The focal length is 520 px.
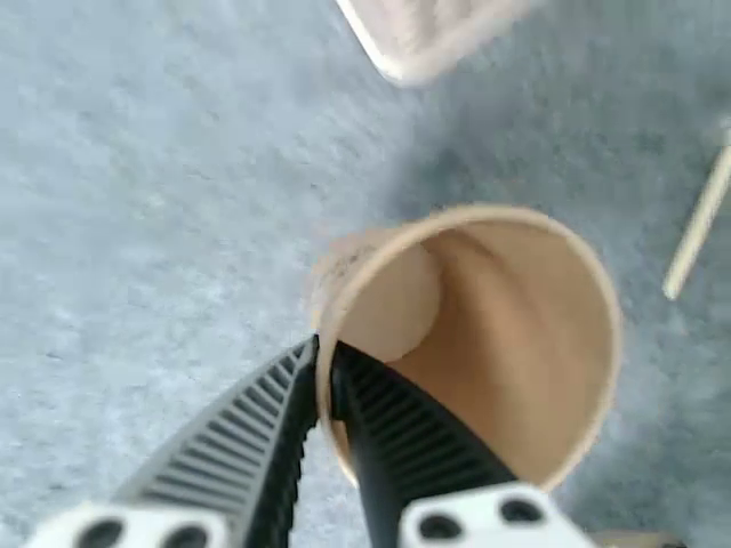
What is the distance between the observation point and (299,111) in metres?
0.24

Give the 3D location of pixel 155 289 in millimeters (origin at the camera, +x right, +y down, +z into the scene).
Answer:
(-102, 11, 267)

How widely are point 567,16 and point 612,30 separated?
0.02m

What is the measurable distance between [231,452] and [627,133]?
0.21m

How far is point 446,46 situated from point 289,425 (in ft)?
0.62

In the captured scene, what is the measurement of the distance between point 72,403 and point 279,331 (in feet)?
0.42

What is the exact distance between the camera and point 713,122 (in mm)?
216

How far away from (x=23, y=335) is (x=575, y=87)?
301mm

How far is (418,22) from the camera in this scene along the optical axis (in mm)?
230

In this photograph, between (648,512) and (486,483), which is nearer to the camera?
(486,483)

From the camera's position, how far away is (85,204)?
0.871 feet

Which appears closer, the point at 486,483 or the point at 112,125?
the point at 486,483

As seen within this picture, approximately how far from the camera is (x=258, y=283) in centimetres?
25.6

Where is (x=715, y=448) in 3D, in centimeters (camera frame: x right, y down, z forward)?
(18.0, 8.9, 25.7)

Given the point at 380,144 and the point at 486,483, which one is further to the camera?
the point at 380,144

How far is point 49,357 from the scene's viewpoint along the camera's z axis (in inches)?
11.08

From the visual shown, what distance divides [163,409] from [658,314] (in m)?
0.25

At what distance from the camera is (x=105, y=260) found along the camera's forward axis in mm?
268

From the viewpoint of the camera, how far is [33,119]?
0.876 feet

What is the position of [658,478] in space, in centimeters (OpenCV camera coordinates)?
(15.5, 10.7, 26.5)

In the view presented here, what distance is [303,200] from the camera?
24.9 cm
